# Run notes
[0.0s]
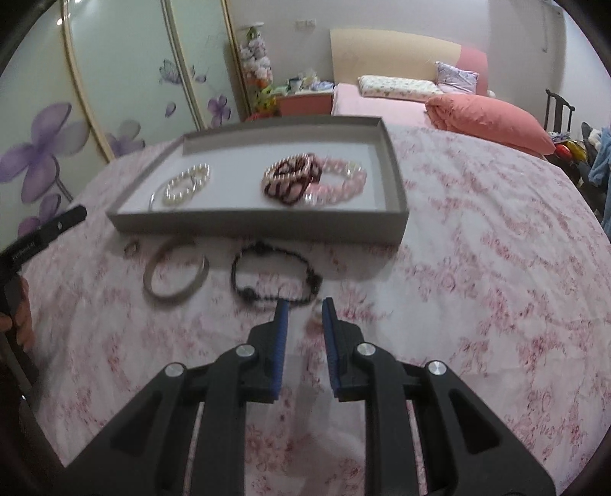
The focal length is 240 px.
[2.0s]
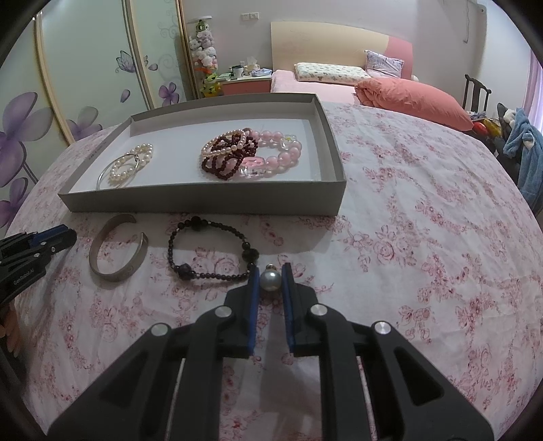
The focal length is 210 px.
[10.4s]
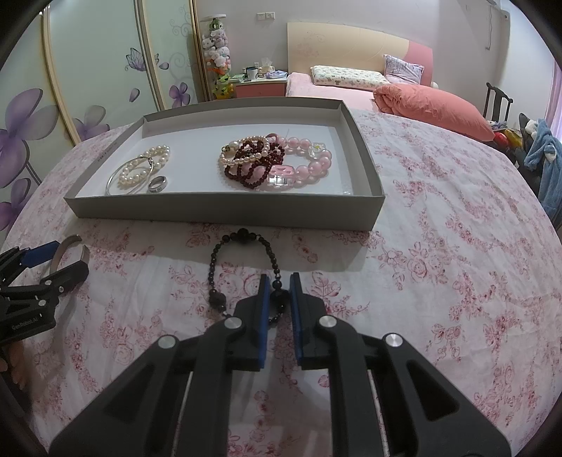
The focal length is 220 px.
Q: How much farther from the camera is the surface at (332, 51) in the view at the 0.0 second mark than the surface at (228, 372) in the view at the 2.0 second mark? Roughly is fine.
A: 55 in
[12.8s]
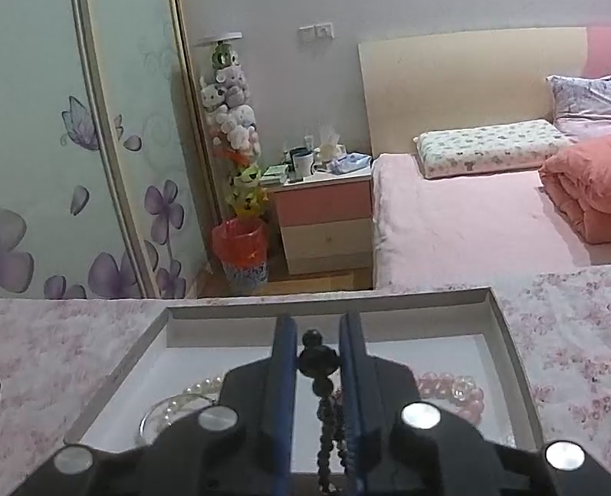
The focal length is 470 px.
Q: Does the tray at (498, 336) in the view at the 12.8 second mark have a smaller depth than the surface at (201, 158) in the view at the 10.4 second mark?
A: No
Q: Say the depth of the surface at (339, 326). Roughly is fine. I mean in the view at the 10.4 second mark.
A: 3 in
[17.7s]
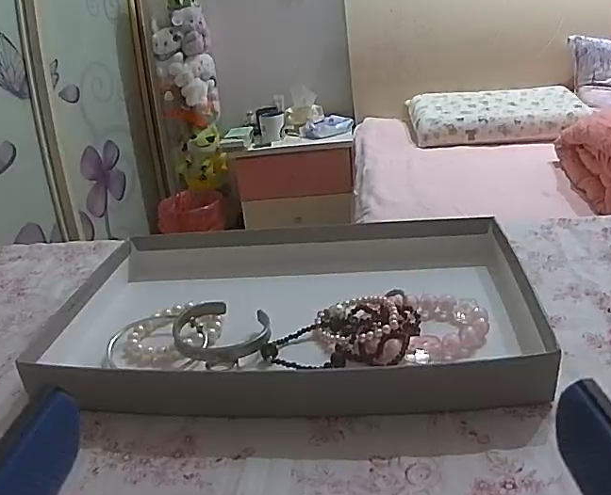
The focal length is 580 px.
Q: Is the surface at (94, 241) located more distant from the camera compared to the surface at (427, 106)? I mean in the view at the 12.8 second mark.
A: No
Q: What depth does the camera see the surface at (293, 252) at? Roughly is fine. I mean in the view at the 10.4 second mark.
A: 6 in
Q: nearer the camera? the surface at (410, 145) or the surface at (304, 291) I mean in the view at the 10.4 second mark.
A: The surface at (304, 291)
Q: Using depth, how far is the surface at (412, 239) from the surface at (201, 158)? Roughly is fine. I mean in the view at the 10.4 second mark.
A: 9 in
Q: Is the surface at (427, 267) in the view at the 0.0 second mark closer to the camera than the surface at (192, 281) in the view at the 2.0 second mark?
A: No
